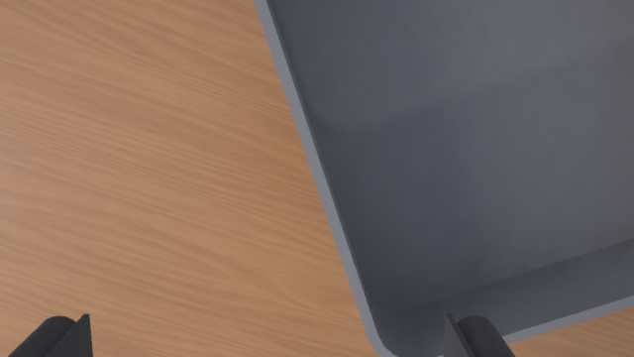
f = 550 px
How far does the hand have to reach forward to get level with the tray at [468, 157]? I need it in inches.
5.2 in
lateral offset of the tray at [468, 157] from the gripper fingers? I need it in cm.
right: 8.3 cm
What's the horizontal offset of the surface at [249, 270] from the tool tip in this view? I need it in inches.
left: 0.8 in
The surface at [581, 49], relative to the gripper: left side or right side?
right
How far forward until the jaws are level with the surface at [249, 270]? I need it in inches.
5.3 in
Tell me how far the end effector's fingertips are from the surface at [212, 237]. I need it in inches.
5.5 in
